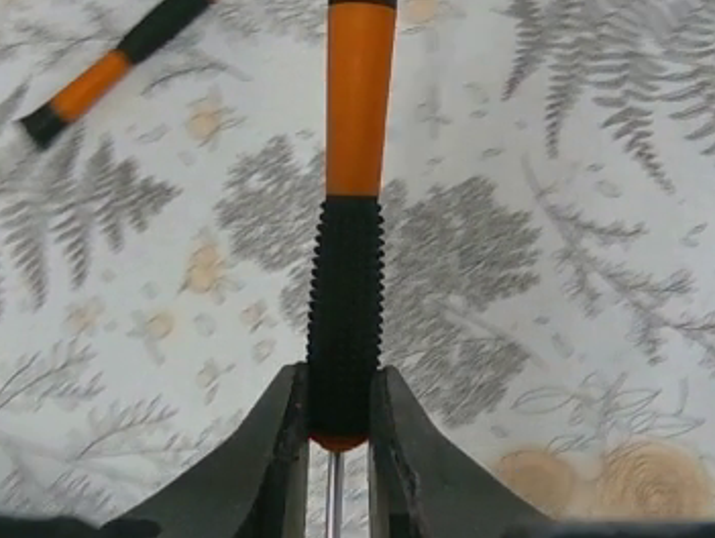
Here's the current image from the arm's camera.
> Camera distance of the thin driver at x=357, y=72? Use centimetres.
13.3 centimetres
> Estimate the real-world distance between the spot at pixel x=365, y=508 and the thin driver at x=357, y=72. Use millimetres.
188 millimetres
